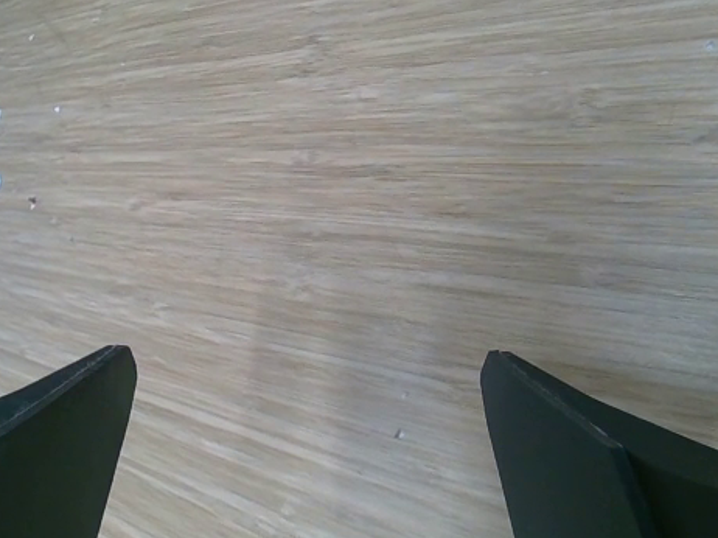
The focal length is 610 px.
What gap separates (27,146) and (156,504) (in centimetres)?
21.9

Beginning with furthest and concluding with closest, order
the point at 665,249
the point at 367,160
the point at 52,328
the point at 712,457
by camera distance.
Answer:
the point at 52,328 → the point at 367,160 → the point at 665,249 → the point at 712,457

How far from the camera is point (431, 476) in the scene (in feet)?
0.62

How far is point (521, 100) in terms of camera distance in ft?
0.63

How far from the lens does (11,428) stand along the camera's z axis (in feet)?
0.29

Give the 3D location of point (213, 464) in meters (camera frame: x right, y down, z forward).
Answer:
(-0.059, 0.079, 0.239)

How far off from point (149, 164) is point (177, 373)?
9.9 centimetres

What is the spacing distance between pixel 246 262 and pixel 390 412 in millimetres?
85

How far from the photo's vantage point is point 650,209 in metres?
0.17

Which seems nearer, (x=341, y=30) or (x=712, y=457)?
(x=712, y=457)

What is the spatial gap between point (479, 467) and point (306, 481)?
6.5 cm

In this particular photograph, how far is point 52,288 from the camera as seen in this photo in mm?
311

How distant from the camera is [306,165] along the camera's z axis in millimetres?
231

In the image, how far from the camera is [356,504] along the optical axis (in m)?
0.20

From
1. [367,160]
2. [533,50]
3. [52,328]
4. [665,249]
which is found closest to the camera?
[665,249]

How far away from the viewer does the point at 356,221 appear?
0.709 ft

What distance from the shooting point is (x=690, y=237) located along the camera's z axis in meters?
0.16

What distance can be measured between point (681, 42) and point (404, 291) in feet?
0.34

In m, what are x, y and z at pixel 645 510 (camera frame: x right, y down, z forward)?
(0.037, 0.031, 0.080)

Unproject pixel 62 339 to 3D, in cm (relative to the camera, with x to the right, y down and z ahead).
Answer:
(-15.3, 3.6, 30.1)

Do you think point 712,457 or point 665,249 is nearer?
point 712,457

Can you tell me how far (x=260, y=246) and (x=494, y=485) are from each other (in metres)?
0.12
